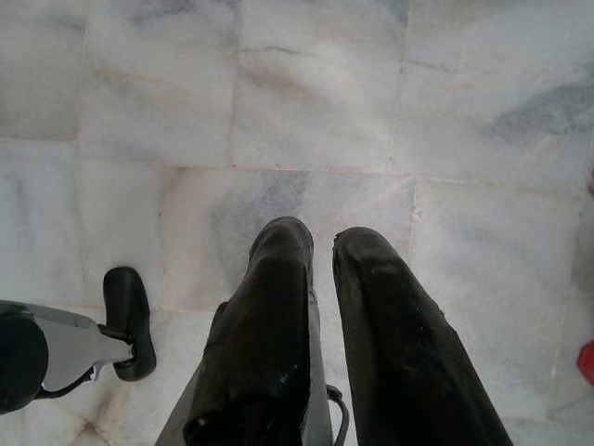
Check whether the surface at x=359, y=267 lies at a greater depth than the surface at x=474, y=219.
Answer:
No.
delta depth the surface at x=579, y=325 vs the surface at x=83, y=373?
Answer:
About 18.6 centimetres.
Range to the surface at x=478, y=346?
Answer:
About 63.6 centimetres.
